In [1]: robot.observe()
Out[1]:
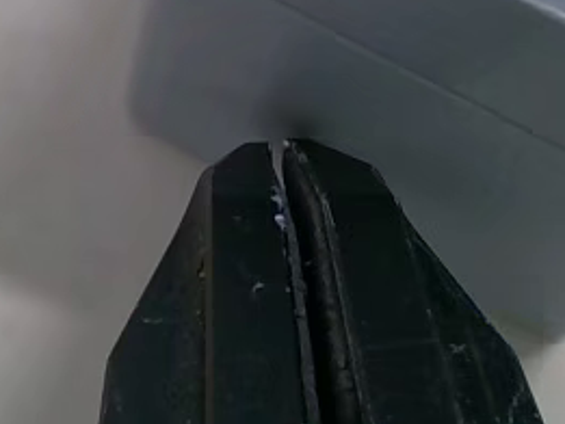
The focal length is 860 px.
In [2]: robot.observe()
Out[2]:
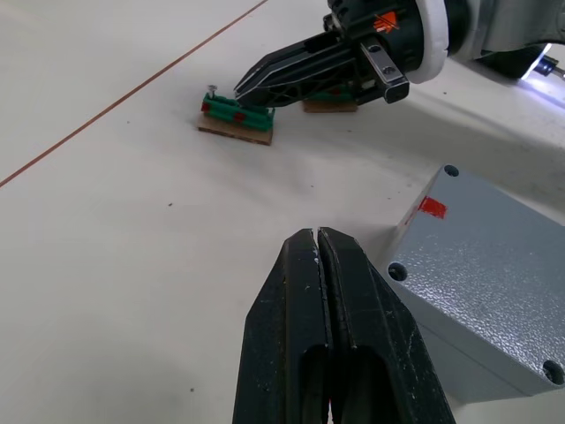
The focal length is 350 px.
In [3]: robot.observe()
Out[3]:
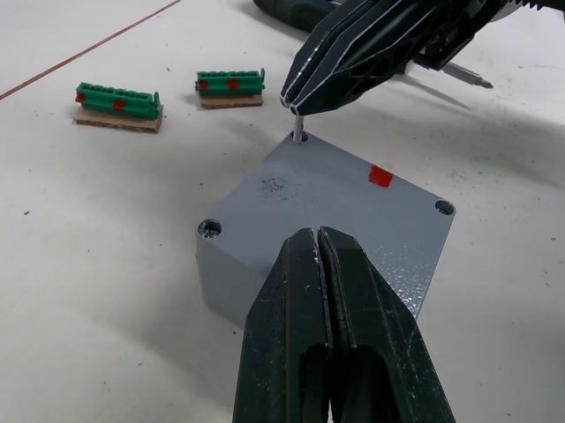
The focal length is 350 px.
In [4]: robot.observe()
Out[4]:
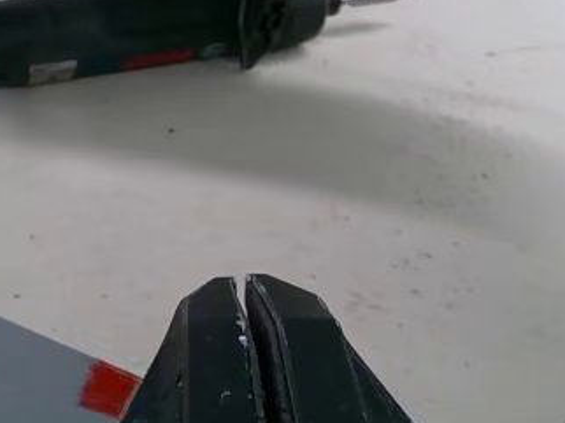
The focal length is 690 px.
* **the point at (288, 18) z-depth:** 32.1 cm
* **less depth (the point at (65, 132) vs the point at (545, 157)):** the point at (65, 132)
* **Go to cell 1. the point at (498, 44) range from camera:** 7.2 cm
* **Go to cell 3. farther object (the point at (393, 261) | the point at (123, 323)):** the point at (123, 323)
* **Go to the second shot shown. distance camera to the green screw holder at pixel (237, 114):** 22.7 cm
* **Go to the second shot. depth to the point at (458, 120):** 28.2 cm
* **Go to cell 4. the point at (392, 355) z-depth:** 22.0 cm
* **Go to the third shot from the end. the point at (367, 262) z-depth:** 7.4 cm
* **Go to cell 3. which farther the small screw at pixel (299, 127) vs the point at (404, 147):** the point at (404, 147)
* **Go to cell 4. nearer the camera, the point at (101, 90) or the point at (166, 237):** the point at (166, 237)
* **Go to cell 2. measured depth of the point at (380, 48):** 18.2 cm
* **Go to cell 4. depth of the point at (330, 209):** 26.7 cm
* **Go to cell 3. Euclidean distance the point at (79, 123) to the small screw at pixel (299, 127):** 15.1 cm
